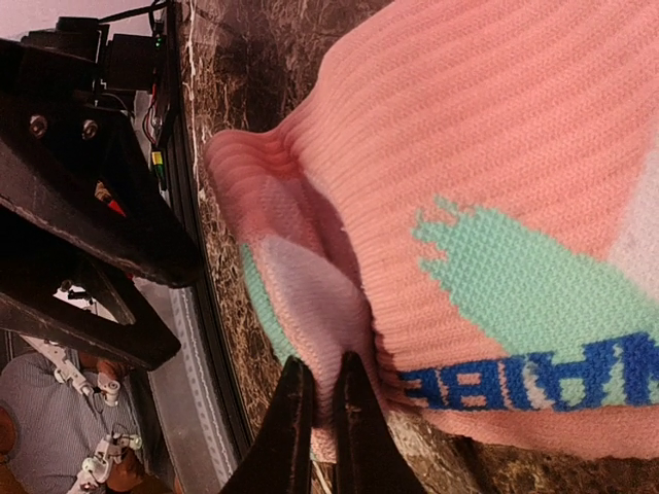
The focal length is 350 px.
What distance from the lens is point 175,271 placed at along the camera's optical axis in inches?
3.11

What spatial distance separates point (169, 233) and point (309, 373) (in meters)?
0.050

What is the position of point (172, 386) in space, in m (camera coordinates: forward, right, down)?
(0.387, -0.181, 0.171)

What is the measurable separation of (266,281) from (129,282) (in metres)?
0.056

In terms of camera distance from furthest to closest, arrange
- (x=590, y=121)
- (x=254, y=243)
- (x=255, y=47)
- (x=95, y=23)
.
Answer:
(x=95, y=23) → (x=255, y=47) → (x=254, y=243) → (x=590, y=121)

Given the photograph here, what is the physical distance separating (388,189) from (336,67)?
0.102ft

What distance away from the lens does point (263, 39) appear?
0.495 feet

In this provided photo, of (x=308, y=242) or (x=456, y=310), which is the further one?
(x=308, y=242)

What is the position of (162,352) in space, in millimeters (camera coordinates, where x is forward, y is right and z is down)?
(89, -44, 29)

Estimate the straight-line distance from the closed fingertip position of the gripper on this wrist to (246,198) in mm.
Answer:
48

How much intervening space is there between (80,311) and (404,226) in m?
0.089

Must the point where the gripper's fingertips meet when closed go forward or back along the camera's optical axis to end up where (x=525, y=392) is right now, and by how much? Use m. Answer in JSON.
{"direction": "back", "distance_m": 0.030}

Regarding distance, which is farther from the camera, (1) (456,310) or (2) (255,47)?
(2) (255,47)

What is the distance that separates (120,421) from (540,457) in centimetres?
106.1

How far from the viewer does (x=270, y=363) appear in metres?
0.164

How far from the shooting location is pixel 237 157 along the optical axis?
0.097 metres

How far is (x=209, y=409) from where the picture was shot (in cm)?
25.7

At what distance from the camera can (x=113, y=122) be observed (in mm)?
102

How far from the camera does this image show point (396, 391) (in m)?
0.079

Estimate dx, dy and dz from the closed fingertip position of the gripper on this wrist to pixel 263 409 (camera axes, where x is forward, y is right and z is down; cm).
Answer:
(9.7, -3.2, 5.8)

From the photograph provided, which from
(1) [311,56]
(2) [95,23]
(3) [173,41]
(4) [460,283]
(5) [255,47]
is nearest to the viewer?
(4) [460,283]

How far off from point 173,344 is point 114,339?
1.8cm

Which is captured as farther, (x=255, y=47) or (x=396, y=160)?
(x=255, y=47)

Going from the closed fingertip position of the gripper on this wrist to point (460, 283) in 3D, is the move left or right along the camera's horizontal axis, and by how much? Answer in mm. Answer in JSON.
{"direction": "right", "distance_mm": 25}

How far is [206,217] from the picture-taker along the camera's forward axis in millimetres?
226

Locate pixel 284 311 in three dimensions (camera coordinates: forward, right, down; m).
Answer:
(0.078, -0.008, 0.014)

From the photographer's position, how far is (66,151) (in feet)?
0.295
